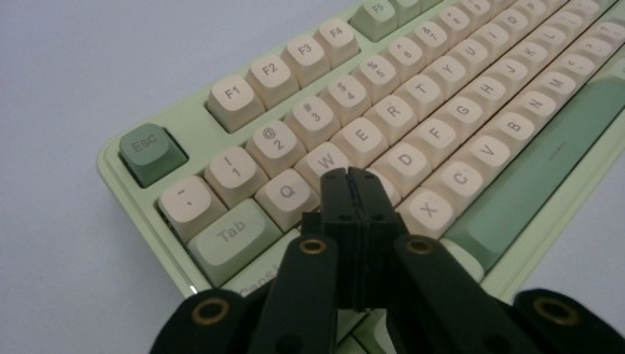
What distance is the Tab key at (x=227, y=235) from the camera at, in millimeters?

100

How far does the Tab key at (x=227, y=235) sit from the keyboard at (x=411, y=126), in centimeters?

8.2

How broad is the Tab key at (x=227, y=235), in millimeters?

16

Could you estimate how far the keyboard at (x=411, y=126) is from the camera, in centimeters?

12.8

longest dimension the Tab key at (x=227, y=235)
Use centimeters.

2.5

